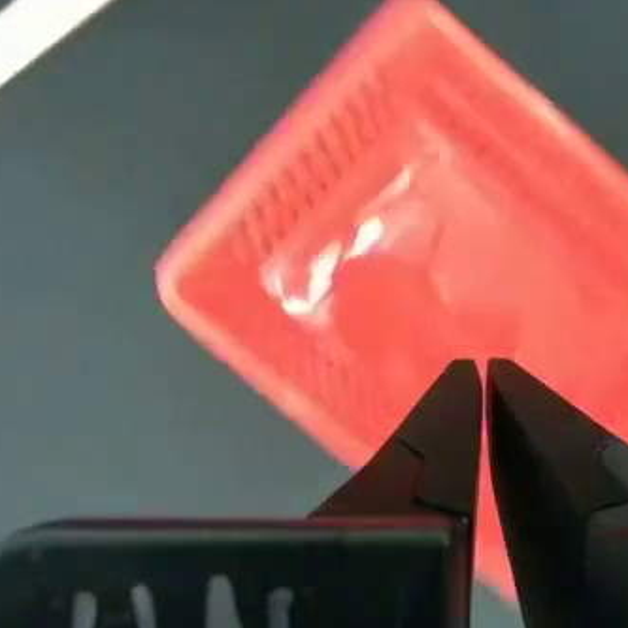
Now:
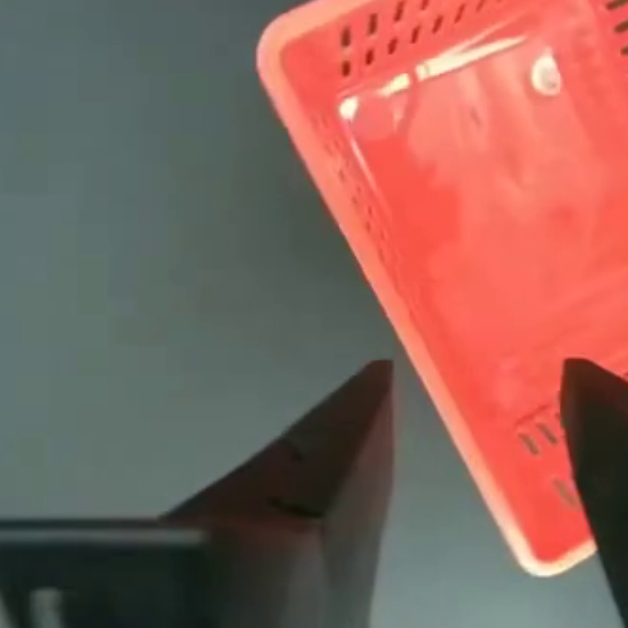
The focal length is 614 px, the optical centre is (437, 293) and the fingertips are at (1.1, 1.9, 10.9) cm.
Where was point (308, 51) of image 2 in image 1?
[206, 264]
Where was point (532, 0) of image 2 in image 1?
[392, 143]
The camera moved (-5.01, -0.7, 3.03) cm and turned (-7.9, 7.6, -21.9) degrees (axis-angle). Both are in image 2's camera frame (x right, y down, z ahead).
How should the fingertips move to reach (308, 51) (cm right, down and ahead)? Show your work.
Same point in image 1: (206, 264)
Lens distortion: small
Without the rotation = (206, 264) rotated by (7.9, -7.6, 21.9) degrees = (149, 67)
Parallax in x = 149 - 308 = -159 px
Pixels from centre = 149 - 437 = -288 px
Depth = (focal length * move right - pixels from centre * move ahead) / parallax = (614 * (-5.01) - (-288) * 3.03) / (-159) = (-3076.14 - (-872.64)) / (-159) = -2203.5 / (-159) = 13.9 cm
Right of the camera = (x - centre x) * depth / focal length = (308 - 437) * 13.9 / 614 = -2.9 cm
Down from the camera = (y - centre y) * depth / focal length = (51 - 293) * 13.9 / 614 = -5.5 cm
Offset = (right, down, depth) - fingertips = (-2.9, -5.5, 13.9) - (1.1, 1.9, 10.9) = (-4.0, -7.4, 3.0) cm
Is that point where the fingertips would close? no
